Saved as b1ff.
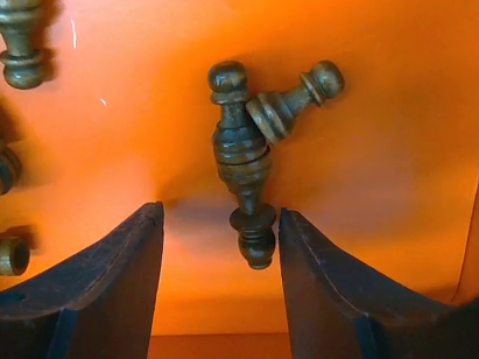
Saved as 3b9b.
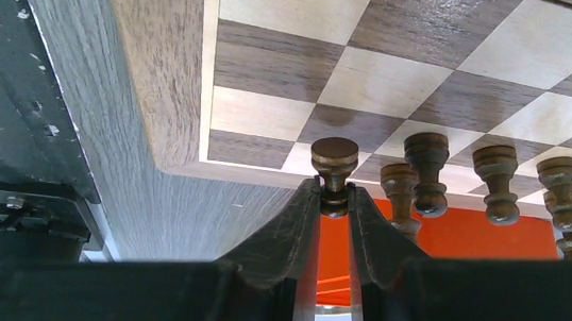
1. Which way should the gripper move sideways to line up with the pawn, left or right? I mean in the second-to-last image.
left
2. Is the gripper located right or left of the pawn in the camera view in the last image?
left
